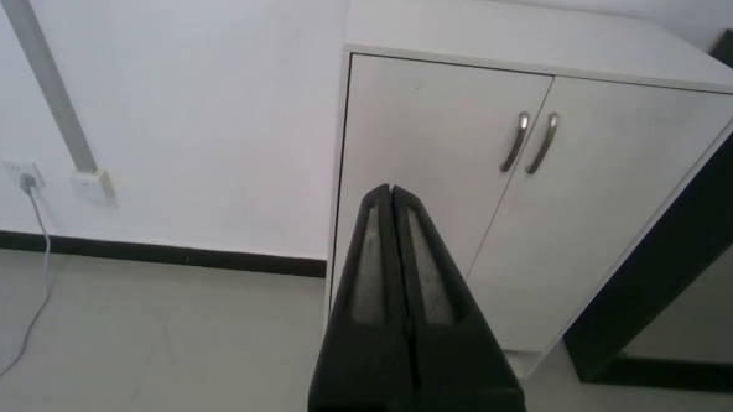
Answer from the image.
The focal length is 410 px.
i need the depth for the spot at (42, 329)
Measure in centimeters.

108.1

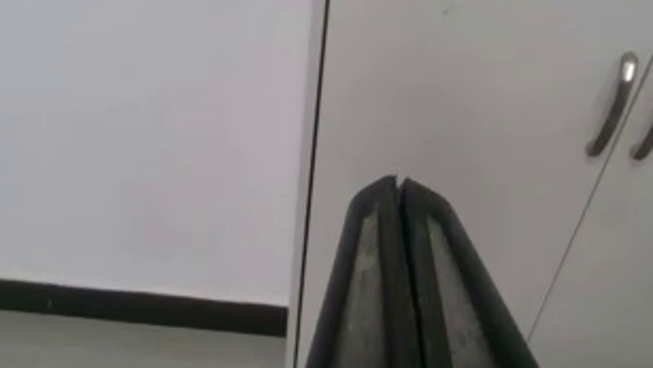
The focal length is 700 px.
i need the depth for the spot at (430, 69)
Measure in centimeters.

59.2

